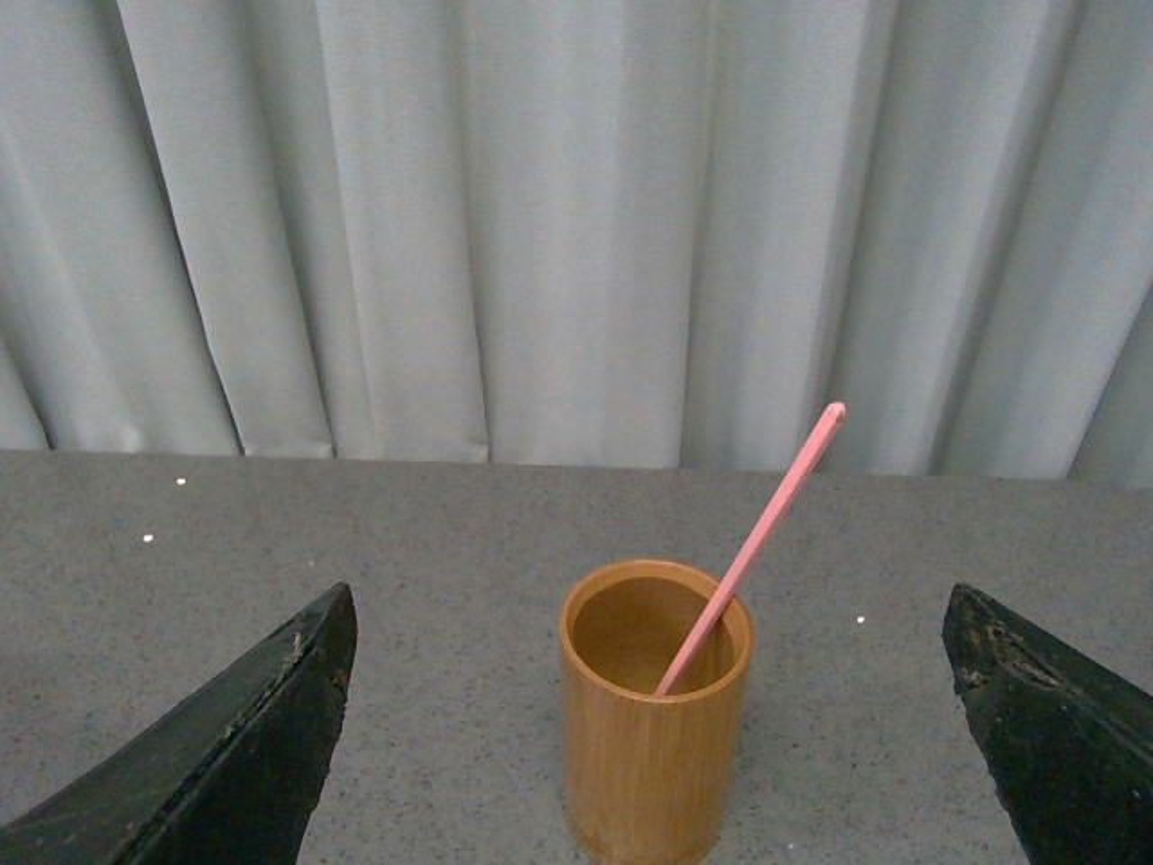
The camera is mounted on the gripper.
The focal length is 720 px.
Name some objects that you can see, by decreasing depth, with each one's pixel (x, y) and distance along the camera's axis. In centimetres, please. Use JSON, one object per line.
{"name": "gray curtain", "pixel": [557, 231], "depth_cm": 54.5}
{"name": "brown cup", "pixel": [649, 773], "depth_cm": 29.6}
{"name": "pink straw", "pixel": [835, 413], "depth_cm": 28.6}

